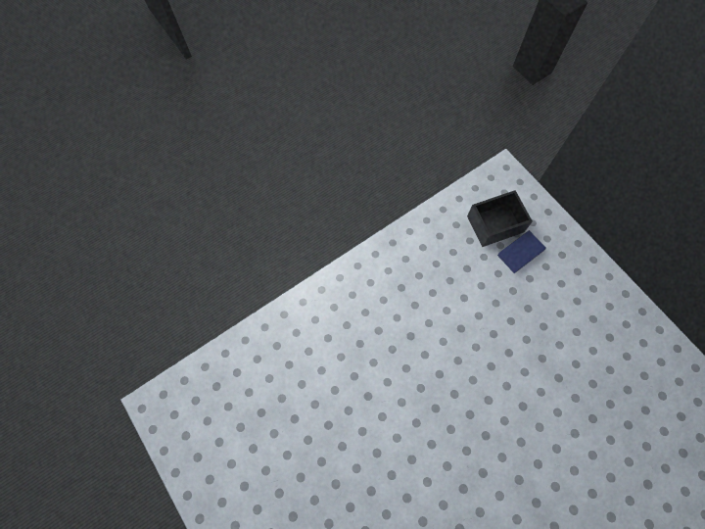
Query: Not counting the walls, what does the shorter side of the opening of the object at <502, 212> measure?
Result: 7.2 centimeters
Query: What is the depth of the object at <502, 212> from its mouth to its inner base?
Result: 5.3 centimeters
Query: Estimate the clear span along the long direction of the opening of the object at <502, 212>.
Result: 9.4 centimeters
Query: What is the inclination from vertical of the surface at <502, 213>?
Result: 90°
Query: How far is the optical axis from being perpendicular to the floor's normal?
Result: 69°
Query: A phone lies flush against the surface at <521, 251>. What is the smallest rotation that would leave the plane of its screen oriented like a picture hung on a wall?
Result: 90°
